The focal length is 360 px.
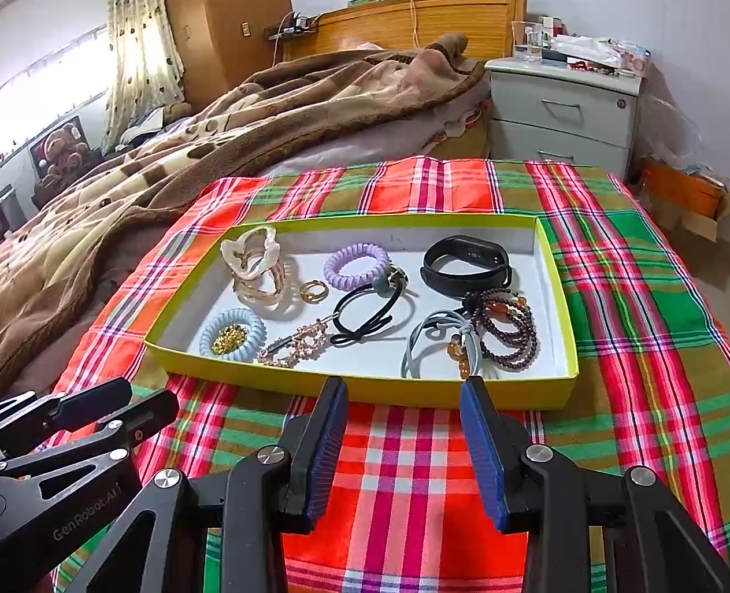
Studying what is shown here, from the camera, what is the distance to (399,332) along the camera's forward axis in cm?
23.0

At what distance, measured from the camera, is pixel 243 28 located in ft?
4.982

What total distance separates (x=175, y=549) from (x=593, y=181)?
463 mm

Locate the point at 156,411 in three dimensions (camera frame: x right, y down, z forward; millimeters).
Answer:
(-105, 56, 149)

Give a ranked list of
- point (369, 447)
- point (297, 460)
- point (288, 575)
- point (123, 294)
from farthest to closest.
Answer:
point (123, 294)
point (369, 447)
point (288, 575)
point (297, 460)

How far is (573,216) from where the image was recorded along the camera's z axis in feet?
0.958

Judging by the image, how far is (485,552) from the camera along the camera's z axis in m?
0.125

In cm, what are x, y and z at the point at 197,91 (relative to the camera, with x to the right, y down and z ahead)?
(-115.1, -135.3, 189.7)

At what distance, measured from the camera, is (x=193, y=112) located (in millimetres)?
2033

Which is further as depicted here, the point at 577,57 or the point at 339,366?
the point at 577,57

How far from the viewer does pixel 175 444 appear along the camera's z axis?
19.7 cm

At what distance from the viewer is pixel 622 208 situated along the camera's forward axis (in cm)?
29.1

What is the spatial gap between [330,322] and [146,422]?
143 mm

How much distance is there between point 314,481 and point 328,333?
6.59 inches

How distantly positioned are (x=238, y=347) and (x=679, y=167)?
1200 millimetres

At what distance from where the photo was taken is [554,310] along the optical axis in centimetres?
19.9

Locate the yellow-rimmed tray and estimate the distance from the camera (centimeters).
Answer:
[570, 367], 15.7 centimeters

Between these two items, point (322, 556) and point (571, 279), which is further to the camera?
point (571, 279)
